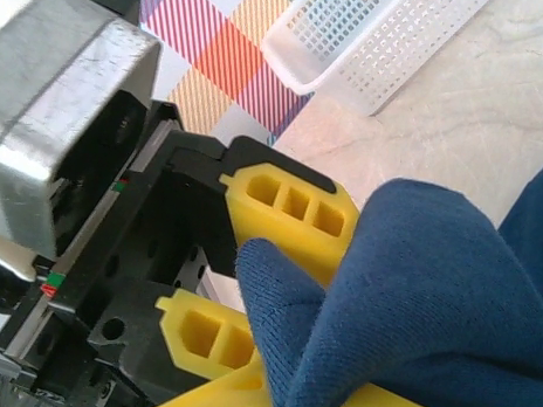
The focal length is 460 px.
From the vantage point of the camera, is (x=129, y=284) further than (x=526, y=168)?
No

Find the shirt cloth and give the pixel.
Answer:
(438, 303)

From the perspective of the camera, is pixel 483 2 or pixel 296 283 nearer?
pixel 296 283

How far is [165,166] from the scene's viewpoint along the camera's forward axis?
0.150 meters

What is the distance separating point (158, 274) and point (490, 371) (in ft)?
0.357

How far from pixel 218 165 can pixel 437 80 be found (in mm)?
443

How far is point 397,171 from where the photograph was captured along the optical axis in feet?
1.604

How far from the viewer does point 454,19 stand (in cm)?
52.0

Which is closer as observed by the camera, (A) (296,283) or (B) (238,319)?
(A) (296,283)

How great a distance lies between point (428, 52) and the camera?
538 millimetres

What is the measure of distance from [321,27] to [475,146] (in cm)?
36.4

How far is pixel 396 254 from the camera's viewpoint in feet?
0.274

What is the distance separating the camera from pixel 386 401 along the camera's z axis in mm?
70

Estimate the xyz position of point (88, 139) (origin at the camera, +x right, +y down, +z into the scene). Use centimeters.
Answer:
(-3.7, -1.3, 9.4)

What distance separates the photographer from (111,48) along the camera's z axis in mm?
91

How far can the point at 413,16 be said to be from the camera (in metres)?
0.492

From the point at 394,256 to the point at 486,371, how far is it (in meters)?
0.028

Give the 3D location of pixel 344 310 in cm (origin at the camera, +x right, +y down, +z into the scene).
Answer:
(1.1, 1.6, 7.0)
